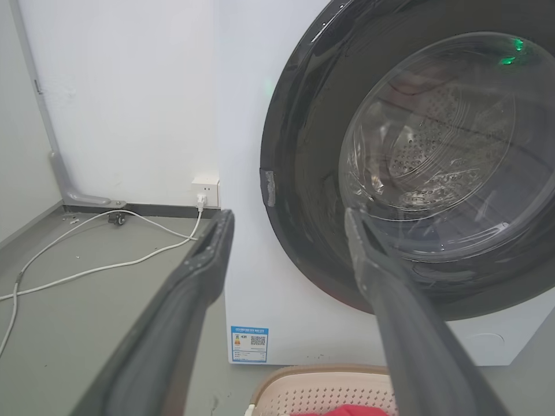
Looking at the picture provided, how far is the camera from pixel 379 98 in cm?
33.7

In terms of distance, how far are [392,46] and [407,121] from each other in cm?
11.8

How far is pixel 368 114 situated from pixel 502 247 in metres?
0.287

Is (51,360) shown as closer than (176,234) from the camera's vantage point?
Yes

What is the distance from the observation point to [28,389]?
0.592 metres

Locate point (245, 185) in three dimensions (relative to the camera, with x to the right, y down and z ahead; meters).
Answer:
(-0.043, -0.031, 0.385)

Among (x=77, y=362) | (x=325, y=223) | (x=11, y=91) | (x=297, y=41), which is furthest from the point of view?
(x=11, y=91)

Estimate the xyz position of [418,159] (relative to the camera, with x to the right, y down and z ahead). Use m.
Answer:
(0.208, -0.071, 0.404)

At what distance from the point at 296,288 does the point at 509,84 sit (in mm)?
419

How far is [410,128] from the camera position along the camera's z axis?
1.238ft

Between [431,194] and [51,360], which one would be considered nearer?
[431,194]

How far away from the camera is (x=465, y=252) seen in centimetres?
41.6

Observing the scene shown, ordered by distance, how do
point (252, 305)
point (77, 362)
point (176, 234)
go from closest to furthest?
1. point (252, 305)
2. point (77, 362)
3. point (176, 234)

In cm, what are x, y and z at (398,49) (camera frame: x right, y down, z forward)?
(12.7, -16.7, 28.3)

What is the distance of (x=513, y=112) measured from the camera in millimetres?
349

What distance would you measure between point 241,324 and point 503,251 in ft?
1.490

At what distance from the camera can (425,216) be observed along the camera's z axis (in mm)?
440

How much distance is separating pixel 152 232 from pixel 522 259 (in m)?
1.090

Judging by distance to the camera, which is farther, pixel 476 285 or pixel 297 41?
pixel 476 285

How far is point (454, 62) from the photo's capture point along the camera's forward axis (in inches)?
12.27

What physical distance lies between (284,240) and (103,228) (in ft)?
3.208

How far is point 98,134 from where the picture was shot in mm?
992

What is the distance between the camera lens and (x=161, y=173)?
3.524 feet
